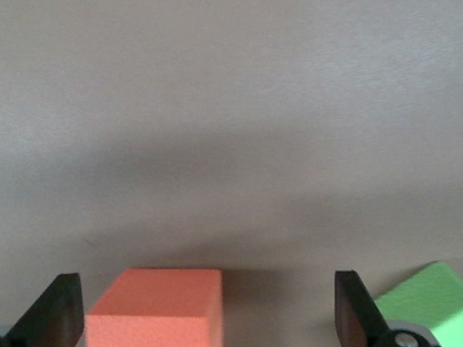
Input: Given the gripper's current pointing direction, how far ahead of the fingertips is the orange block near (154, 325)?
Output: 3.5 cm.
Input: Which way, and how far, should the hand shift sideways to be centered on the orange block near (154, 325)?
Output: Left: 2.9 cm.
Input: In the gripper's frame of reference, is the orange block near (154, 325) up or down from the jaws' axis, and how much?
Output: Down: 4.2 cm.
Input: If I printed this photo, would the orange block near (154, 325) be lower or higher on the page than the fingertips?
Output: Lower.
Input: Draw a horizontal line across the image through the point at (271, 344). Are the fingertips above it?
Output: Yes.
